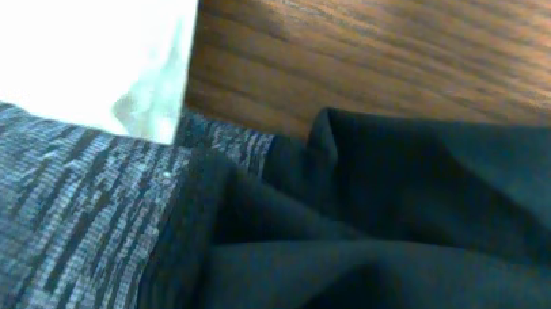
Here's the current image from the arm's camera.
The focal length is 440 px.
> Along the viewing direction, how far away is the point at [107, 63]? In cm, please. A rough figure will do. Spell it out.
fourteen centimetres
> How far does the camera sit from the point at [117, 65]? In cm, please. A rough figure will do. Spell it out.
fourteen centimetres
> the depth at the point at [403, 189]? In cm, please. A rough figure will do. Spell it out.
fourteen centimetres
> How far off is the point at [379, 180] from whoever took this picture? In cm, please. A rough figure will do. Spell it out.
fourteen centimetres
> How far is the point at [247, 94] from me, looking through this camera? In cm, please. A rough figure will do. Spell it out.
fifteen centimetres
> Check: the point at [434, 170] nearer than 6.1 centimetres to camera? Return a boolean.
false
